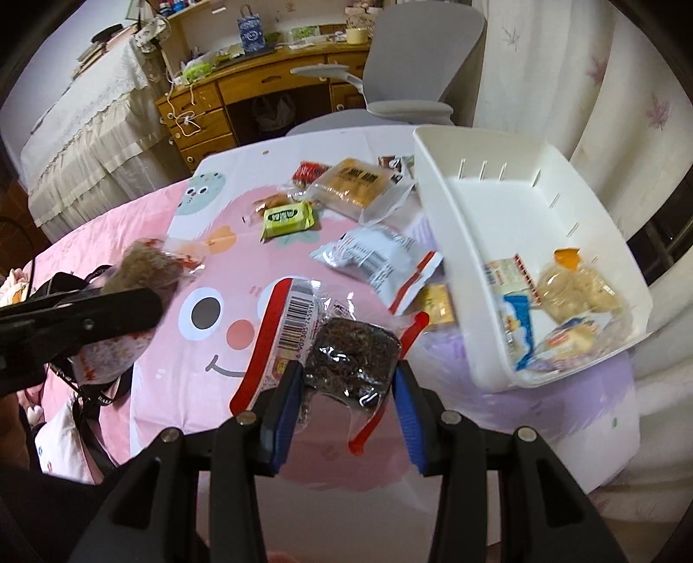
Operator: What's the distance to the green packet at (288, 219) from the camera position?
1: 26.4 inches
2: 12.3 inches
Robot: 2
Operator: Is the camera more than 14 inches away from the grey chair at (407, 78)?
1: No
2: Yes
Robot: 2
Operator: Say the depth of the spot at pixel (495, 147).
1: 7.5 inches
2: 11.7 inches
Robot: 2
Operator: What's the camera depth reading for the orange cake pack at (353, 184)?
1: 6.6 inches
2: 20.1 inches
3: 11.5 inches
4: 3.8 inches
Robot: 3
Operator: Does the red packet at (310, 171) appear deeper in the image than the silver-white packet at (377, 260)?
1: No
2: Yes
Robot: 2
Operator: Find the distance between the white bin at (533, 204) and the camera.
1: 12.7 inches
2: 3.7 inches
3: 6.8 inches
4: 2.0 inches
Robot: 1
